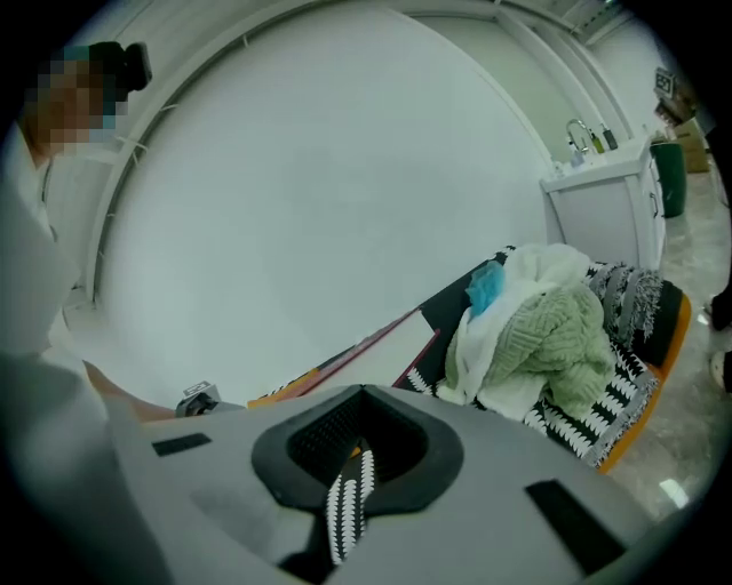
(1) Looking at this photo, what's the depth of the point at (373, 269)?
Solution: 21.3 inches
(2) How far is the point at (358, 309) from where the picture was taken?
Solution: 22.3 inches
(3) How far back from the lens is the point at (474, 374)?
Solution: 16.4 inches
